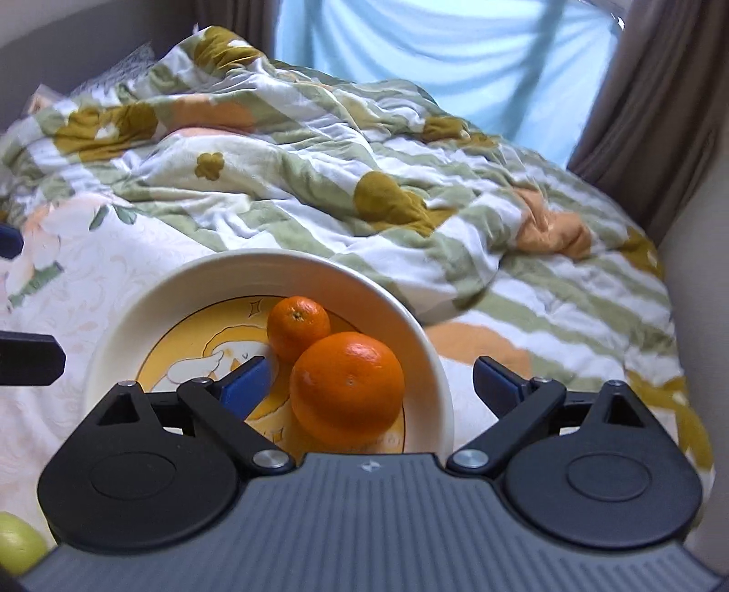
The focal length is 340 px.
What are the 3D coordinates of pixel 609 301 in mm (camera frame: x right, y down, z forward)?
(472, 42, 544)

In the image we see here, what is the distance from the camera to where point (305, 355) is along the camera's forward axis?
0.526 ft

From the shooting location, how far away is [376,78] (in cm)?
119.1

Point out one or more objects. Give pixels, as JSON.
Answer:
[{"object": "yellow-green fruit", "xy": [18, 542]}]

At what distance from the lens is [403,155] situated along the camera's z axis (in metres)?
0.773

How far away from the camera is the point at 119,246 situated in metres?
0.232

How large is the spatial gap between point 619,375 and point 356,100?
84.6 cm

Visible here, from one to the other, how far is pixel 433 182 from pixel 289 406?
0.618 m

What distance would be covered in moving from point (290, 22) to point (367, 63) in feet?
1.293

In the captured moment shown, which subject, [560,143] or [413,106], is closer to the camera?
[413,106]

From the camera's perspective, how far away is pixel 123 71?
0.795 meters

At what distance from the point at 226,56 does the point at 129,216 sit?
0.750 metres

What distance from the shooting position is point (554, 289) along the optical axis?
0.561 meters

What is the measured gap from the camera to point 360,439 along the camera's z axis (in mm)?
146

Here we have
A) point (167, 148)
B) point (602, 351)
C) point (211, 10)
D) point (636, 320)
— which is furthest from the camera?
point (211, 10)

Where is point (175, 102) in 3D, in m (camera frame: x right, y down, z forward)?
(-0.480, -0.440, 0.658)

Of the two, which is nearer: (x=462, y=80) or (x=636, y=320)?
(x=636, y=320)

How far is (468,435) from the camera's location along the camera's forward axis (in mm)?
184
